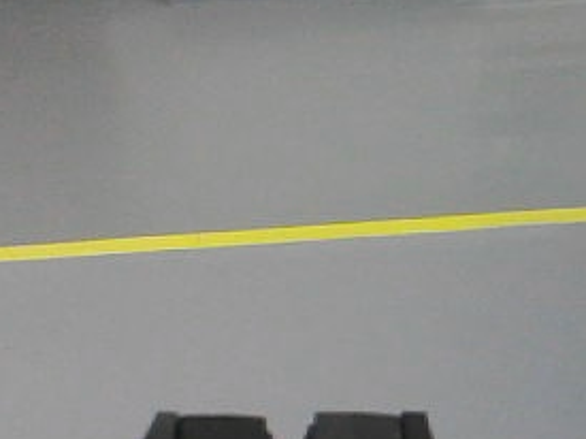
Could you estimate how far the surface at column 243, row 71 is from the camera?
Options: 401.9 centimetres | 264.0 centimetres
264.0 centimetres
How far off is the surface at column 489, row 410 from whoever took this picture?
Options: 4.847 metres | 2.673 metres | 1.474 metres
1.474 metres
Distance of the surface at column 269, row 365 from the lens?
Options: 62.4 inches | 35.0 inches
62.4 inches
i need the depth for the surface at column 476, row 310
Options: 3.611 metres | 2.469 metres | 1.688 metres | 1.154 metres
1.688 metres
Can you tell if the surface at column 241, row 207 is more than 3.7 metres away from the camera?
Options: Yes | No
No
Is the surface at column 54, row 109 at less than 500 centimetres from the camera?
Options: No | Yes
Yes
